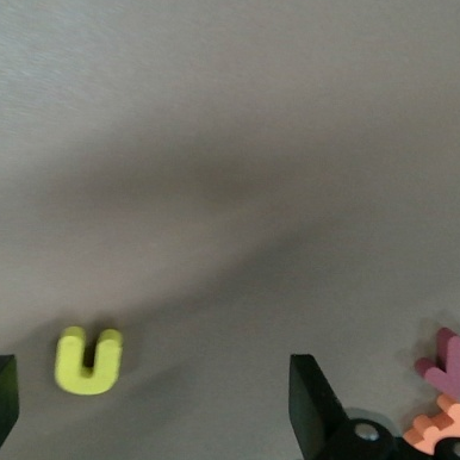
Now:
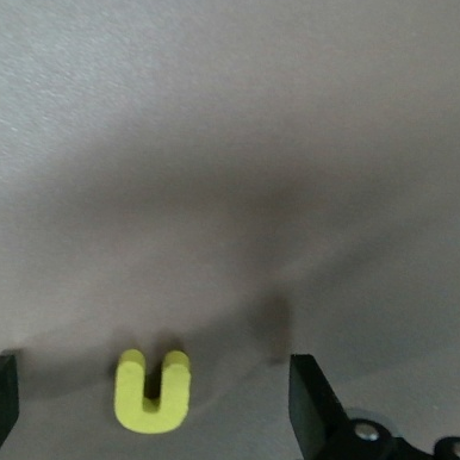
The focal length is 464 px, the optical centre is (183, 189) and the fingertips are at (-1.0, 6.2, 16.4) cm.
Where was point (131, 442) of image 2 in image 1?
[67, 401]
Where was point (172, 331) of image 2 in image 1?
[108, 312]
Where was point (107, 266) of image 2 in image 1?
[62, 255]
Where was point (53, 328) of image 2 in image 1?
[7, 305]
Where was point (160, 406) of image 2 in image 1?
[94, 373]
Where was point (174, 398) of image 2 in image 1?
[106, 367]
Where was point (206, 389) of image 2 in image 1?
[134, 361]
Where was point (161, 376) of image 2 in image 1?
[96, 348]
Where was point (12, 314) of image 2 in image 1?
out of view
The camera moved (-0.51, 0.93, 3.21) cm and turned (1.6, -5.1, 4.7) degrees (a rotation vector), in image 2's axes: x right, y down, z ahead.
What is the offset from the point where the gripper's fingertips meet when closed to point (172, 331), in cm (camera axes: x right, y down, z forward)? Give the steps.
In image 1: (108, 312)
Lens distortion: small, but there's too little parallax to triangulate reliably
Estimated depth ≈ 14.9 cm
Right of the camera = (x - centre x) · depth / focal length = (172 - 183) · 14.9 / 464 = -0.4 cm
Down from the camera = (y - centre y) · depth / focal length = (331 - 189) · 14.9 / 464 = 4.6 cm
Offset = (right, down, depth) - fingertips = (-0.4, 4.6, 14.9) - (-1.0, 6.2, 16.4) = (0.6, -1.6, -1.5) cm
If I closed now, would that point be between the fingertips? maybe
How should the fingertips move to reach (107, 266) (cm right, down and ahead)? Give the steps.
In image 1: (62, 255)
Lens distortion: small
Without the rotation = (62, 255) rotated by (-1.6, 5.1, -4.7) degrees = (111, 275)
Shift in y = 275 - 266 = 9 px, too small to triangulate
Estimated depth ≈ 14.5 cm
Right of the camera = (x - centre x) · depth / focal length = (107 - 183) · 14.5 / 464 = -2.4 cm
Down from the camera = (y - centre y) · depth / focal length = (266 - 189) · 14.5 / 464 = 2.4 cm
Offset = (right, down, depth) - fingertips = (-2.4, 2.4, 14.5) - (-1.0, 6.2, 16.4) = (-1.4, -3.8, -1.9) cm
If I closed now, would that point be between the fingertips? no
